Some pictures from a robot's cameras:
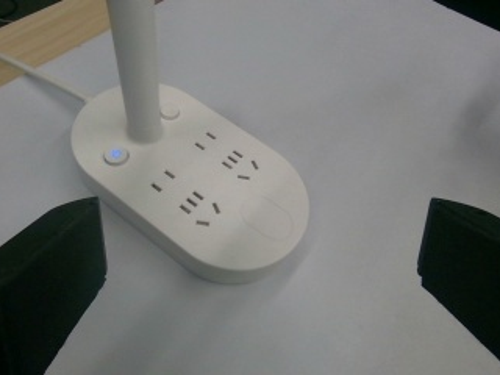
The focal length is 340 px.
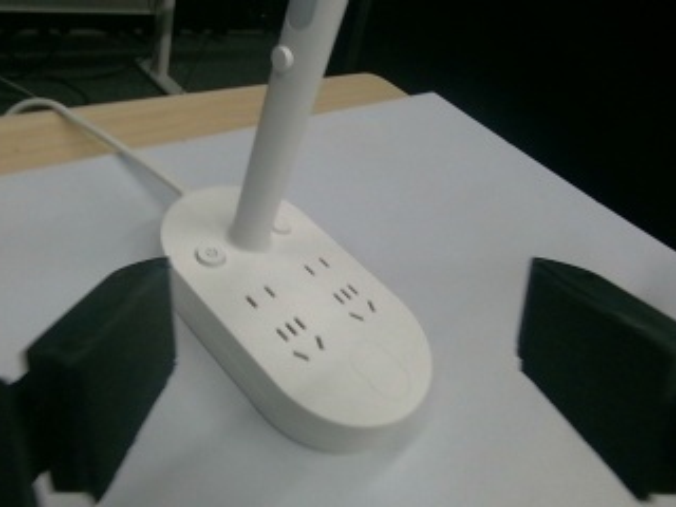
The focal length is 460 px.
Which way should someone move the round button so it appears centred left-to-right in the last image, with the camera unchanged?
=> right
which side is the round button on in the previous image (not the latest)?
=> left
